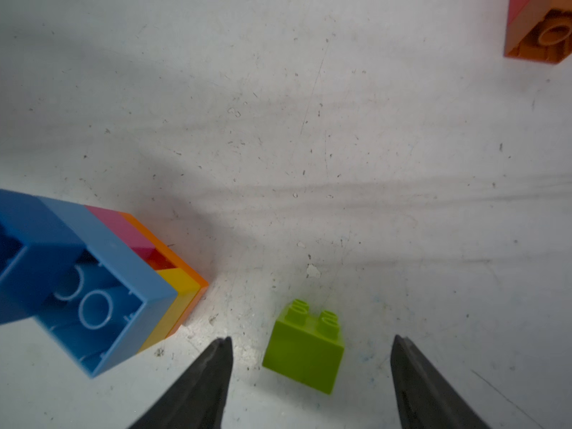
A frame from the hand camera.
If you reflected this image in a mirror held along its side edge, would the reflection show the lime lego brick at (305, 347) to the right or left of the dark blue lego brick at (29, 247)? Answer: left
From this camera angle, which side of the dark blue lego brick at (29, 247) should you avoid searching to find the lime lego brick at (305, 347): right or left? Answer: left
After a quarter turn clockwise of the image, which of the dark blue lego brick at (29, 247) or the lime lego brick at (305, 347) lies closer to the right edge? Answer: the dark blue lego brick
